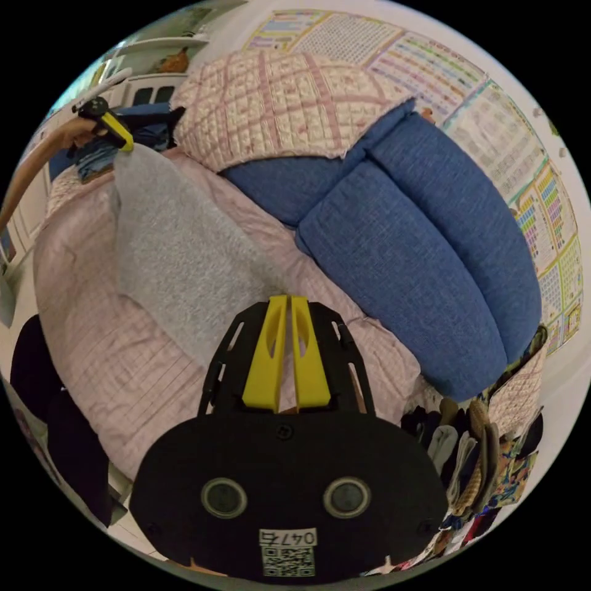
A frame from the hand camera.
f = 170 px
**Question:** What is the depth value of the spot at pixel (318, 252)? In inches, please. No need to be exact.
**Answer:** About 25 inches.

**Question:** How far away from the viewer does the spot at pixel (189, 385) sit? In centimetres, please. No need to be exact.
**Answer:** About 32 centimetres.

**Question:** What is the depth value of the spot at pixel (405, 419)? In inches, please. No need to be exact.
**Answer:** About 21 inches.

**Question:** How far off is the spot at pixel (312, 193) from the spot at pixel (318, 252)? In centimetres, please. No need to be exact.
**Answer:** About 24 centimetres.

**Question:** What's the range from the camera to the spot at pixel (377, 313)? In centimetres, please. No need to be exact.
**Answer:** About 64 centimetres.

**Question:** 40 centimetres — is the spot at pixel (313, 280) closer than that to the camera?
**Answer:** No.

